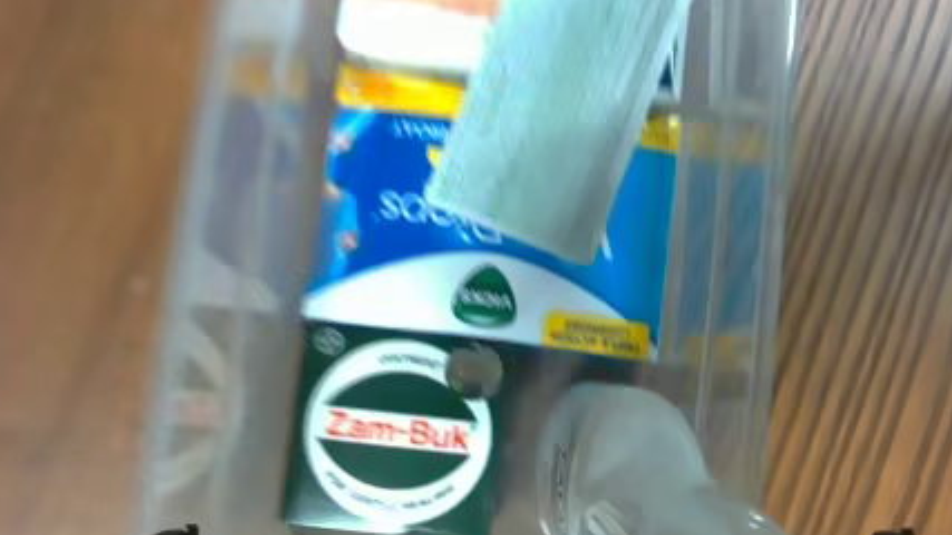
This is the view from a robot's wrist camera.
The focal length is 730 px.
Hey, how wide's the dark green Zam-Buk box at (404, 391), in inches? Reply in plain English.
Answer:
A gripper closing on the dark green Zam-Buk box at (404, 391) needs an opening of about 2.6 inches.
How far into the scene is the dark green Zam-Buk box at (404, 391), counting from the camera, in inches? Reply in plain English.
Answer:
The dark green Zam-Buk box at (404, 391) lies at roughly 9.2 inches from the camera.
